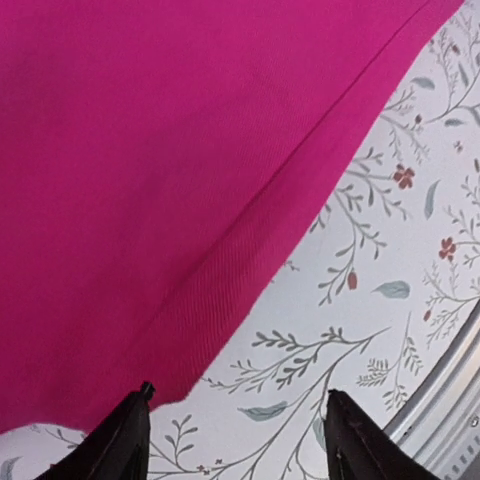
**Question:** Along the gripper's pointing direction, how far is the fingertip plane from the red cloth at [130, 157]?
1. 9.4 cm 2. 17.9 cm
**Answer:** 1. 9.4 cm

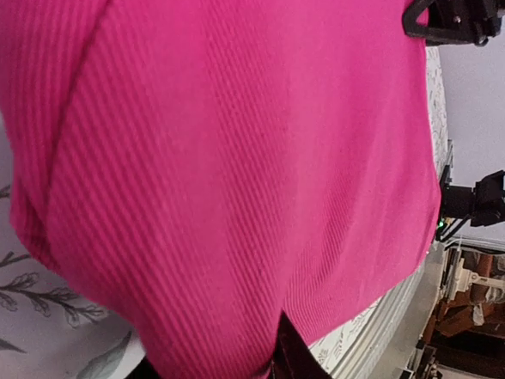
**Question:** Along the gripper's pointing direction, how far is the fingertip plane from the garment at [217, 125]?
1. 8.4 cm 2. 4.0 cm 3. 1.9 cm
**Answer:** 3. 1.9 cm

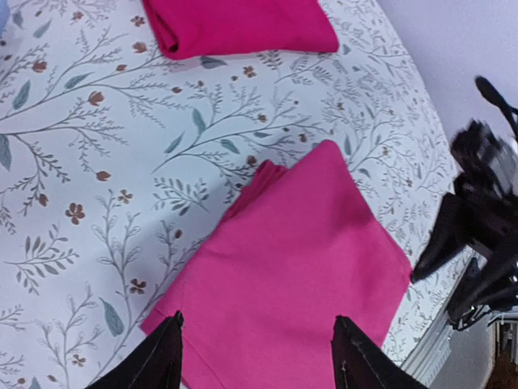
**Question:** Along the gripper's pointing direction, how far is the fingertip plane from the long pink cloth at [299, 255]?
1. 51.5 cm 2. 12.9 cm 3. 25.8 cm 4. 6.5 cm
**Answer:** 2. 12.9 cm

